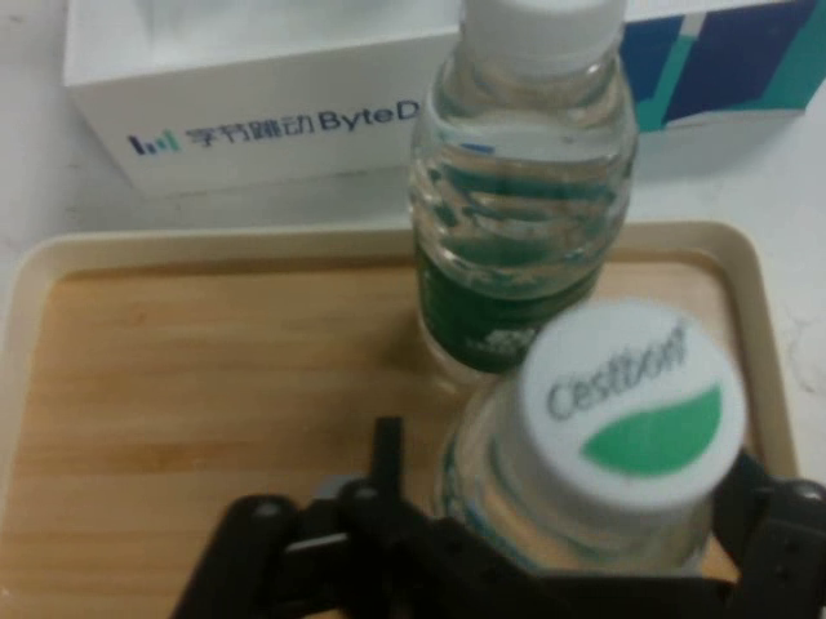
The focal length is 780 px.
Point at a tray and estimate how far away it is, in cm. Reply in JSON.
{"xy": [187, 373], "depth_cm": 31.0}
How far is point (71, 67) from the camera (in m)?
0.288
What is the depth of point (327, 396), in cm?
30.3
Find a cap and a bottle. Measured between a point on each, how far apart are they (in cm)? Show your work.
Cap: at (534, 38), depth ≈ 14.7 cm
Bottle: at (525, 134), depth ≈ 17.0 cm
Difference in the image plane ≈ 1.3 cm
Depth difference = 17.0 - 14.7 = 2.3 cm
Total distance = √(difference in the image plane² + depth difference²) = √(1.3² + 2.3²) = 2.6 cm
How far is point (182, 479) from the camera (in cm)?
29.3
